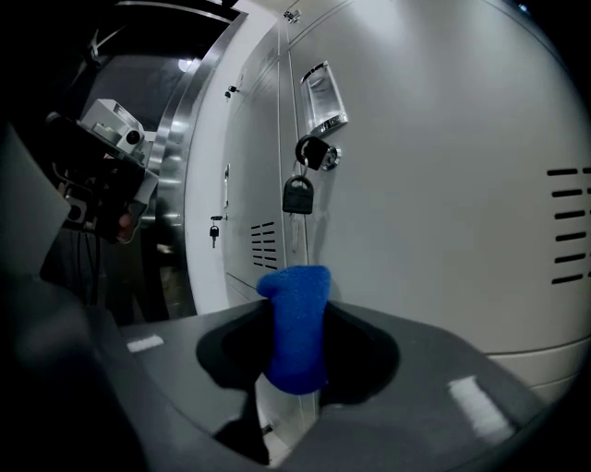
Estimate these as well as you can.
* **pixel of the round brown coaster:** Not in frame
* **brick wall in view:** No
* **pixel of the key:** (213, 230)
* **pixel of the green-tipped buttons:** Not visible
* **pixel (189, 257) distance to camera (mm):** 330
